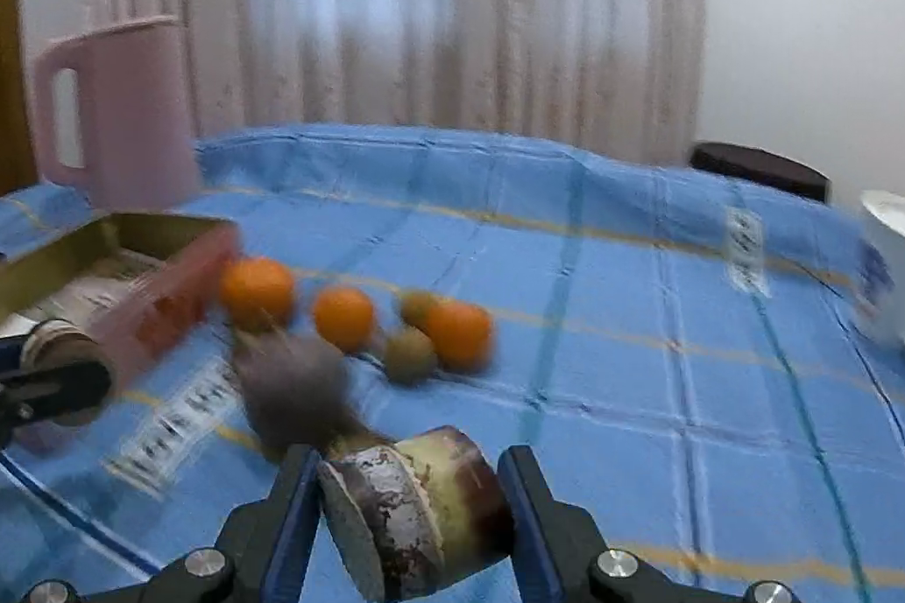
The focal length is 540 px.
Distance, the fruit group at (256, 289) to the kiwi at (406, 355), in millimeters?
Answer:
Looks like 103 mm.
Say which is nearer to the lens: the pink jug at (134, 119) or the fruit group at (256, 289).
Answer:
Going with the fruit group.
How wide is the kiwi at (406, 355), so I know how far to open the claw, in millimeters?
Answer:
Maybe 26 mm.
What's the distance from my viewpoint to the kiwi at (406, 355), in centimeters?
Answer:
I'd say 26.7 cm.
